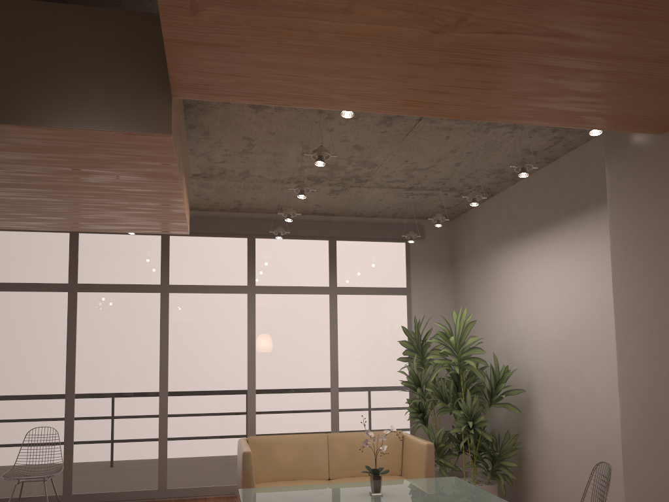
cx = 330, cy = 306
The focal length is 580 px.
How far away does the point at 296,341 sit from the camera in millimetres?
7096

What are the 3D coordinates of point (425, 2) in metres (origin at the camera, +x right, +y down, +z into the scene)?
(0.32, -1.03, 1.95)

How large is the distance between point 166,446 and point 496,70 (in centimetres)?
562

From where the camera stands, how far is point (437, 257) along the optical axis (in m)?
7.58

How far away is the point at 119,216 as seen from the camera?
4.08 meters

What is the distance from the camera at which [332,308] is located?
721 centimetres

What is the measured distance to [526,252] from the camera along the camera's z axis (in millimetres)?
5842

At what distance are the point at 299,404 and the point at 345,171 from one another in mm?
2935

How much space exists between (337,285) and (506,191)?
2.31 meters

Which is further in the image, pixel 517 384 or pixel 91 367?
pixel 91 367

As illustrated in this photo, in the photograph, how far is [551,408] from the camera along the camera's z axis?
5.40m

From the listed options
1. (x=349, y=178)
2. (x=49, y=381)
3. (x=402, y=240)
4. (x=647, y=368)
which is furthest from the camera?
(x=402, y=240)

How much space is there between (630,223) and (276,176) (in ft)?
11.0

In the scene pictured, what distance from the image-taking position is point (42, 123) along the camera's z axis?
2515mm

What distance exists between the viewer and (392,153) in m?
5.11

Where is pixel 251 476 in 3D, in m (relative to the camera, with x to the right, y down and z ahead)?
(-0.69, 1.48, 5.04)

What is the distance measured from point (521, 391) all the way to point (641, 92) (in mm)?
3599

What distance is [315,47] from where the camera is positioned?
222 centimetres

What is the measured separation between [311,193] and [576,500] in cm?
397

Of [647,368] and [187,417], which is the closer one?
[647,368]

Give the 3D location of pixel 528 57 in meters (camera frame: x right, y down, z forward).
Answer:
(0.80, -1.00, 2.32)

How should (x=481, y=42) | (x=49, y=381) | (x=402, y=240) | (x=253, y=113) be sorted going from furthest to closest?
(x=402, y=240), (x=49, y=381), (x=253, y=113), (x=481, y=42)

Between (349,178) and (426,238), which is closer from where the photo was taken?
(349,178)
